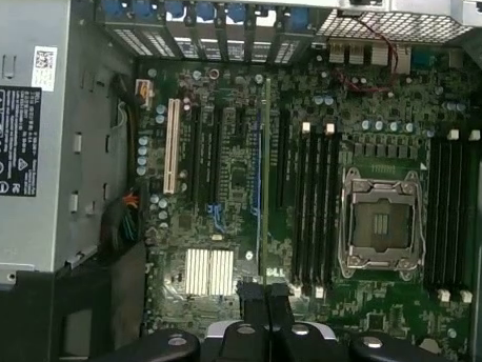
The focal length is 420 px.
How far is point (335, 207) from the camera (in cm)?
38.8
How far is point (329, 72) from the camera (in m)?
0.392
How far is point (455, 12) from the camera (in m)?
0.247
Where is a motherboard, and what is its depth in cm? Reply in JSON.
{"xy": [303, 175], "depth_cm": 38.9}
